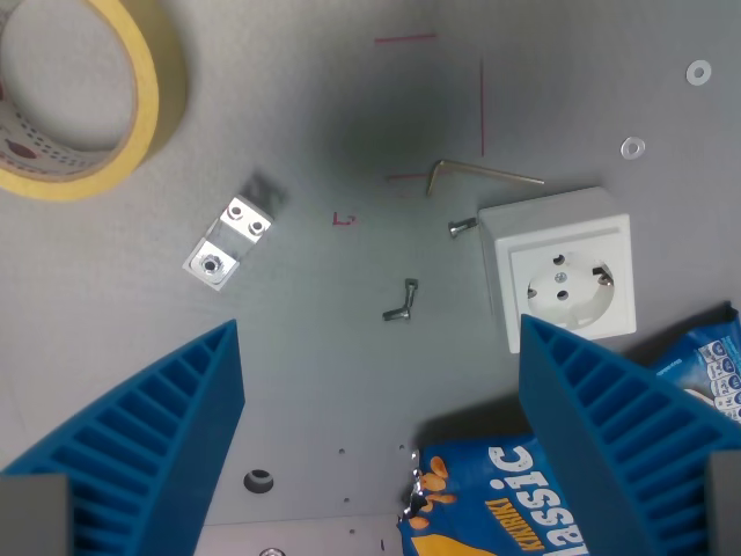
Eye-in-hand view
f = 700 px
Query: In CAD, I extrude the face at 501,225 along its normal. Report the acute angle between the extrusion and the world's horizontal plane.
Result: 0°.
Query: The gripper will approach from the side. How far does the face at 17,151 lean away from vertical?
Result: 1°.
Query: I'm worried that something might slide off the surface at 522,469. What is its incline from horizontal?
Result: 9°.
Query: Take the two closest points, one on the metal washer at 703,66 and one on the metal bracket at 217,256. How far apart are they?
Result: 8 inches.
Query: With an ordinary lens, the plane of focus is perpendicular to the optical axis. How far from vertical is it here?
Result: 67°.
